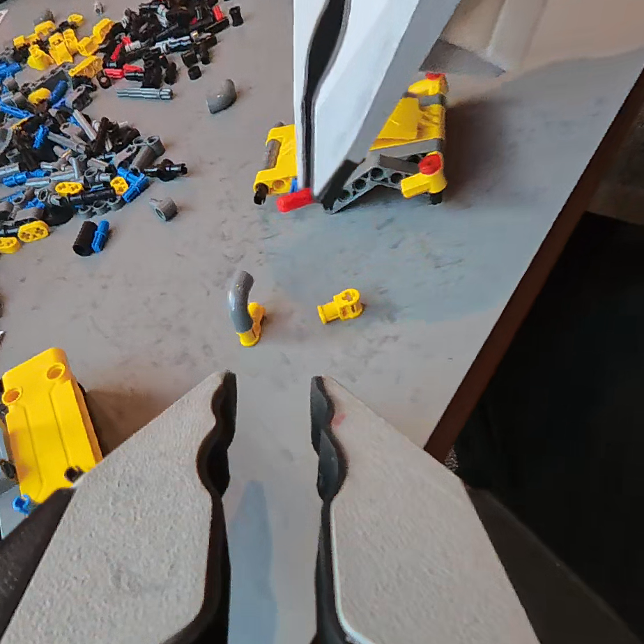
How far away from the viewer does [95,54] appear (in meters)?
0.412

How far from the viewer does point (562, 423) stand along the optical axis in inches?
11.12

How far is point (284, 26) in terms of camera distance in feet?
1.225

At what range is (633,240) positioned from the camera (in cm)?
34.3

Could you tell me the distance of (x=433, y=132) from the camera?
24.6 centimetres

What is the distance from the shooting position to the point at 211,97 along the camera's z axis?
1.064 feet
